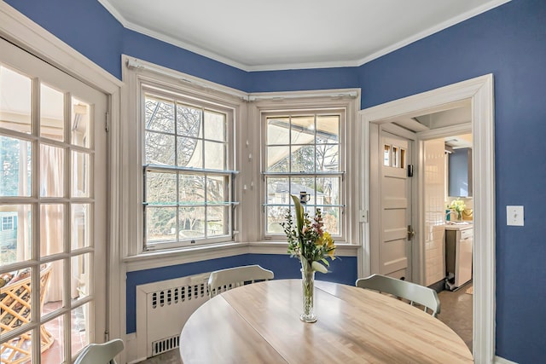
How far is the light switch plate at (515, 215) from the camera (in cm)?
182.4
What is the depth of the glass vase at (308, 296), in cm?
127.9
